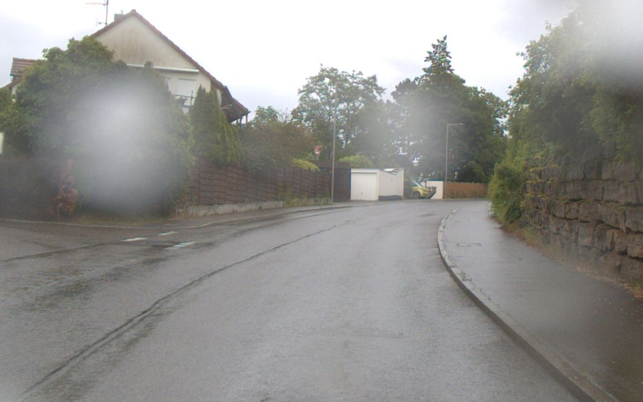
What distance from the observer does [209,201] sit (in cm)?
3574

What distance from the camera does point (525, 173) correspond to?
2861 centimetres

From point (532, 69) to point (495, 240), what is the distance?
708 cm

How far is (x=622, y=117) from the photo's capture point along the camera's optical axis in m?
12.4

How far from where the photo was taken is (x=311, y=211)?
154ft

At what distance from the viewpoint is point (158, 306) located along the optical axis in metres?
11.3

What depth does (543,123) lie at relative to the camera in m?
17.2

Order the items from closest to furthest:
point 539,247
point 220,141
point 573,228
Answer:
1. point 573,228
2. point 539,247
3. point 220,141

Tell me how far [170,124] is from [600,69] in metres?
17.4

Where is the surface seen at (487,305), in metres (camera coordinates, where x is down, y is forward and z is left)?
(1.26, 11.39, -2.11)

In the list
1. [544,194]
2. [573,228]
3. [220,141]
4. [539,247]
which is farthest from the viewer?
[220,141]

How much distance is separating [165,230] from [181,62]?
15.9 m

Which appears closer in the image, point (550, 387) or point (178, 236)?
point (550, 387)

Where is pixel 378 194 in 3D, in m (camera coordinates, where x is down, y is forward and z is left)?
(-0.51, 76.18, -4.79)

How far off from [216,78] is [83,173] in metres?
15.7

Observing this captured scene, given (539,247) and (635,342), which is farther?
(539,247)

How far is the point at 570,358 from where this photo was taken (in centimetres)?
775

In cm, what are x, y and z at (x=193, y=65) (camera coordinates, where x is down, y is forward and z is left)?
(-585, 4087, 584)

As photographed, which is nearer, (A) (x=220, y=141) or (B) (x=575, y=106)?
(B) (x=575, y=106)

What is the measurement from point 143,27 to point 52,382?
35020 millimetres

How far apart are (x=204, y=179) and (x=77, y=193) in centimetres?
893

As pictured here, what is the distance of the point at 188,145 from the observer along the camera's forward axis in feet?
96.3

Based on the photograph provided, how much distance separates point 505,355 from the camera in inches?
332
